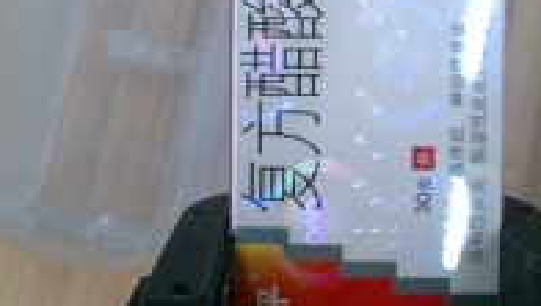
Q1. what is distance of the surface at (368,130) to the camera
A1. Roughly 8.5 centimeters.

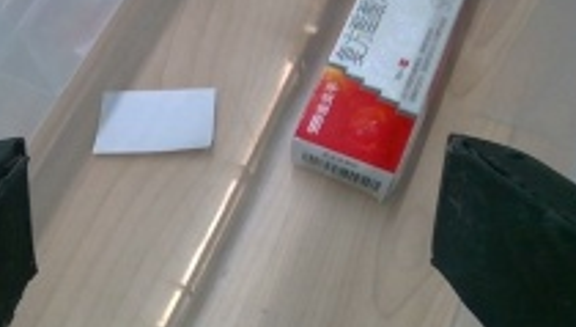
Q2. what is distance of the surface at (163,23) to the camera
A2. Roughly 27.8 centimeters.

